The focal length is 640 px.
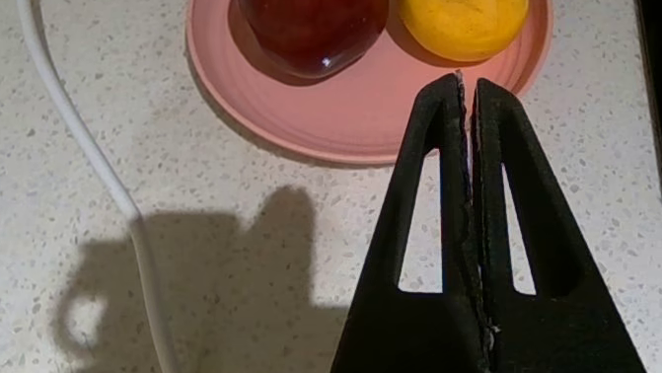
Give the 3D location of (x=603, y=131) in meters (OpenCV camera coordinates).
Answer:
(0.141, -0.028, 0.316)

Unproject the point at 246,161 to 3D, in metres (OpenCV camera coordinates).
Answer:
(-0.042, -0.014, 0.329)

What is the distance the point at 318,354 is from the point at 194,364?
0.175 ft

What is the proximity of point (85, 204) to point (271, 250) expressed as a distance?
0.096 m

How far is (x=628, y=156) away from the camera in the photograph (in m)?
0.309

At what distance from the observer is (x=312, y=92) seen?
33.7 centimetres

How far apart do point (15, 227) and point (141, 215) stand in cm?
6.0

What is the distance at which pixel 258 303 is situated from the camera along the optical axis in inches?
11.77

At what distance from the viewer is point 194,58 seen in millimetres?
330

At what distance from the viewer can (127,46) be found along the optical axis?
36.3 centimetres

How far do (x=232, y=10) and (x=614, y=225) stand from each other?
0.757 ft

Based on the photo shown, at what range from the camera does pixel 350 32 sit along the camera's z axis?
0.307 m

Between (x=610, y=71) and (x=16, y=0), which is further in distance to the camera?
(x=16, y=0)

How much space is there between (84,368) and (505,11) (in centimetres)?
25.4

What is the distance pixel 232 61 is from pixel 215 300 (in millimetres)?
126

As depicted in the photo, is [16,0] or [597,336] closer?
[597,336]

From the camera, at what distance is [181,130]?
0.339m

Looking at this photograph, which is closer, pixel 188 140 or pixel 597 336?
pixel 597 336

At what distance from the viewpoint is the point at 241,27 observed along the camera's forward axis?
1.150ft

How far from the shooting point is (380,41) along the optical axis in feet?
1.136

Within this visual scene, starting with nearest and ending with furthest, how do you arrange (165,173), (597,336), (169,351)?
(597,336), (169,351), (165,173)

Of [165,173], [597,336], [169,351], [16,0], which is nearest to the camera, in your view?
[597,336]

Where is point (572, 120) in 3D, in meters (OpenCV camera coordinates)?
(0.126, -0.034, 0.320)
